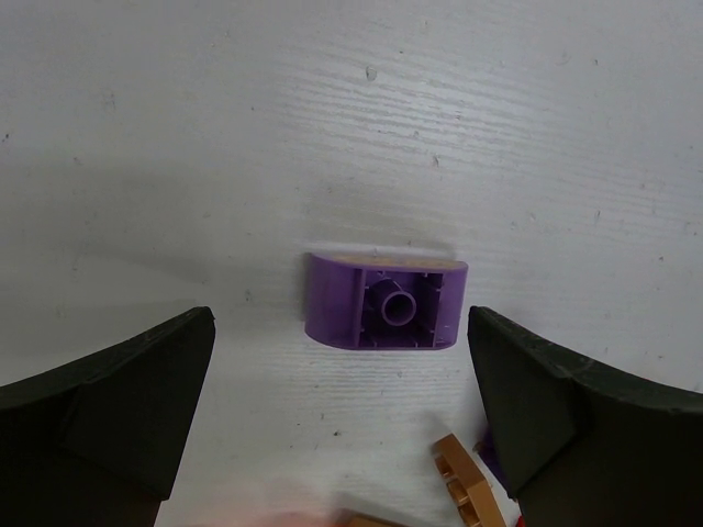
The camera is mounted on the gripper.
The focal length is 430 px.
- How far does the point at (238, 337) lie from the point of view of this shot (centimeters)? Return JSON.
- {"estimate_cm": 16.8}
- Tell me whether the point at (604, 153) is closer to the camera than the point at (149, 120). Return JSON.
- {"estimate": false}
- Checking: how far is the point at (635, 21) from my camera right now (centimeters)? Return JSON.
- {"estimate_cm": 17.3}
- The point at (9, 378) is how far from the point at (635, 21) (centimeters)? Return JSON.
- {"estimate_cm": 27.8}
- Find the distance between the point at (9, 378) and the camera. Answer in centimeters. Return JSON.
- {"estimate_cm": 15.3}
- i need the depth for the point at (468, 71)
Answer in centimeters. Return JSON.
- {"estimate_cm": 16.4}
- distance from camera to the point at (462, 259) (centimeters)? Return JSON.
- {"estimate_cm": 18.2}
